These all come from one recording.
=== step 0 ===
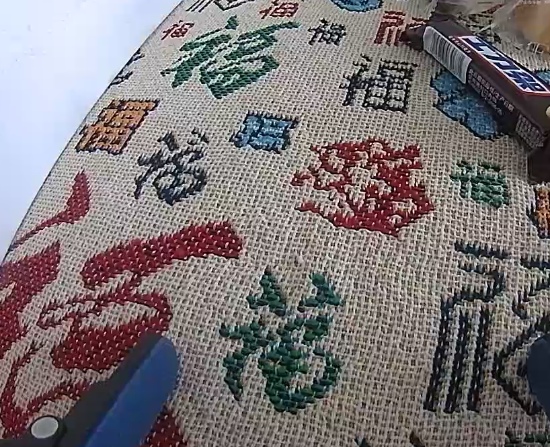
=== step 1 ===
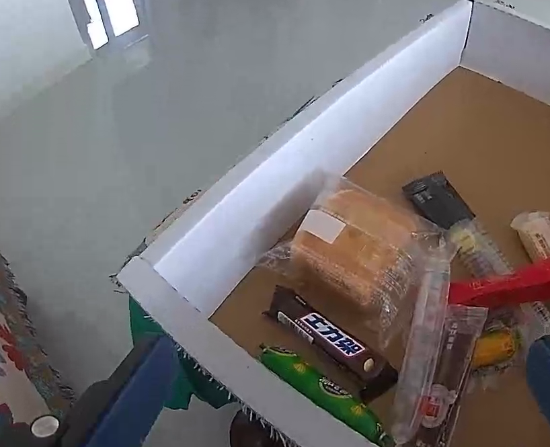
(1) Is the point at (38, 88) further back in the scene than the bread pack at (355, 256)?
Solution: Yes
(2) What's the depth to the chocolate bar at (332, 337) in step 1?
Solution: 10.8 in, roughly.
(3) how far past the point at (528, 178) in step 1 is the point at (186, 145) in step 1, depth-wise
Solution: Just about 35.9 in.
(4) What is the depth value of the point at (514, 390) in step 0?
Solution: About 3.7 in from the camera.
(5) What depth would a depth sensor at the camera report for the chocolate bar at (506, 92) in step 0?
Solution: That's 5.3 in.
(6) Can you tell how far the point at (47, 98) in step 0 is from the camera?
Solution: The camera is 6.3 in from the point at (47, 98) in step 0.
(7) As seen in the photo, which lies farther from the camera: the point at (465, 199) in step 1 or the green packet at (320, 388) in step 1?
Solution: The more distant is the point at (465, 199) in step 1.
